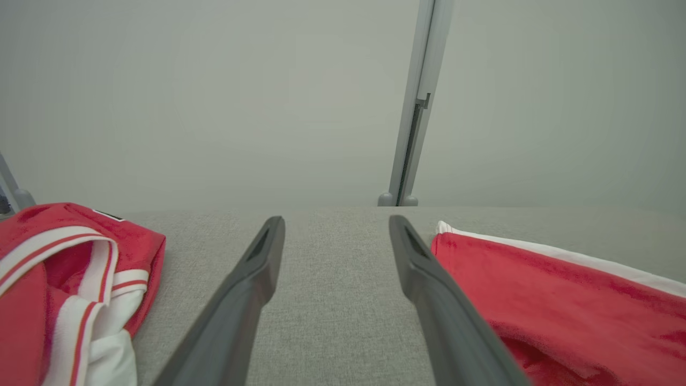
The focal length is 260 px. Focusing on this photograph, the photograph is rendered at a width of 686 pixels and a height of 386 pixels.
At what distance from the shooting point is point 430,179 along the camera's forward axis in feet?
2.34

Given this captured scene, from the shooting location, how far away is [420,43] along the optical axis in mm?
560

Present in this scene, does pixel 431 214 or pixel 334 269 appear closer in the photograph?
pixel 334 269

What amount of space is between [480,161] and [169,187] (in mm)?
818

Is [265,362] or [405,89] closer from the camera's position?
[265,362]

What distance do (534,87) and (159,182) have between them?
95.2cm

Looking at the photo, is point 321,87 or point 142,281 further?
point 321,87

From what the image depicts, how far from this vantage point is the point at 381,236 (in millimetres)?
329

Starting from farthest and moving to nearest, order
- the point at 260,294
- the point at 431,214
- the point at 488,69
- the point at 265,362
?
the point at 488,69, the point at 431,214, the point at 265,362, the point at 260,294

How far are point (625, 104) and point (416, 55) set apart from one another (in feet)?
1.90

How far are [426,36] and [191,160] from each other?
61.5 centimetres

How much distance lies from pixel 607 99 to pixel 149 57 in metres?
1.08

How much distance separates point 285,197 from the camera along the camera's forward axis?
2.348 feet

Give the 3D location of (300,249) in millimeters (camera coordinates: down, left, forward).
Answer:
(49, 48, 298)

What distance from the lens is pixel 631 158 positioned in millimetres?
724

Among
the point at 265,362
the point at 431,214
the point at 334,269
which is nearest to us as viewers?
the point at 265,362

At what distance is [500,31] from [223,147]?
2.206 feet

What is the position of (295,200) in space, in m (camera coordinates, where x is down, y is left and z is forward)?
(-0.013, 0.130, 0.723)

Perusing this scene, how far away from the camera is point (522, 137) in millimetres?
670

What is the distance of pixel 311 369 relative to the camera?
0.18 meters

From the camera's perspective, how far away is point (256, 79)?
0.57 meters

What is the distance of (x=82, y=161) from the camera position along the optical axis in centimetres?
61.5

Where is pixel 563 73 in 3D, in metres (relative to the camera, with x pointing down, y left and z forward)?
(-0.313, -0.518, 0.595)
